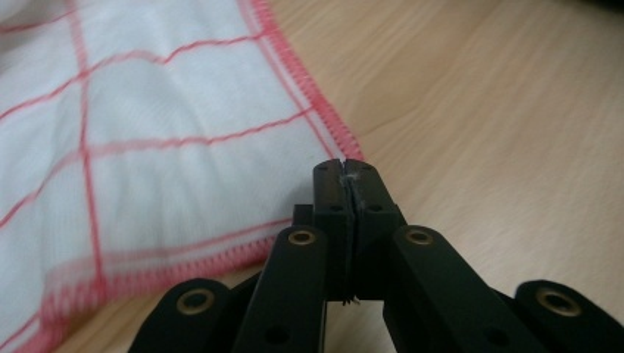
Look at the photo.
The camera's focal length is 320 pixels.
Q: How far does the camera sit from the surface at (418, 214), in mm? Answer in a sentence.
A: I'd say 155 mm.
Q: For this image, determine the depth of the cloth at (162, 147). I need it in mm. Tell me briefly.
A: About 146 mm from the camera.
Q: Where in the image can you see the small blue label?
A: There isn't a small blue label in this view.
